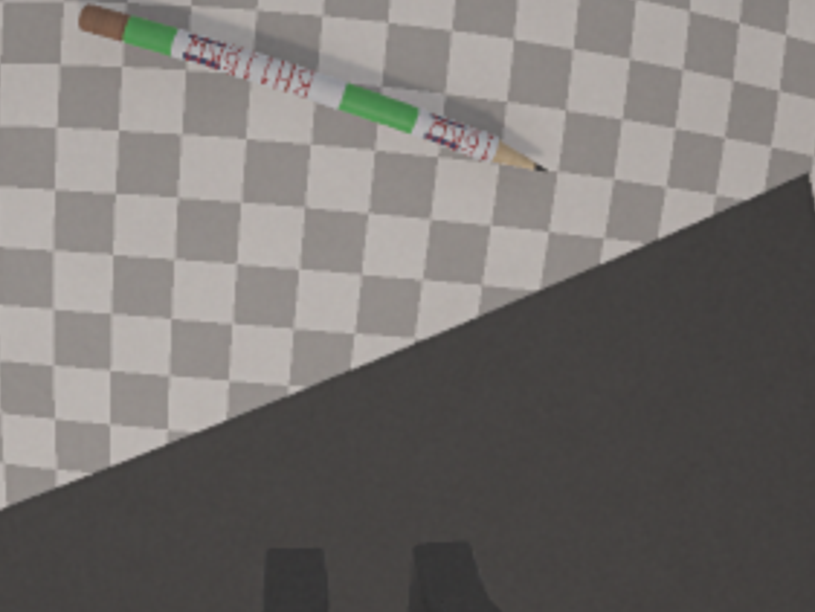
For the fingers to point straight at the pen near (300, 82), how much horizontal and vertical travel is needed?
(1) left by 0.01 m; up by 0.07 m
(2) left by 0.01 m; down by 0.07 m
(1) left by 0.01 m; up by 0.07 m
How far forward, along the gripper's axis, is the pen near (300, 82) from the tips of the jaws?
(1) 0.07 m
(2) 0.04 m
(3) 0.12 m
(3) 0.12 m
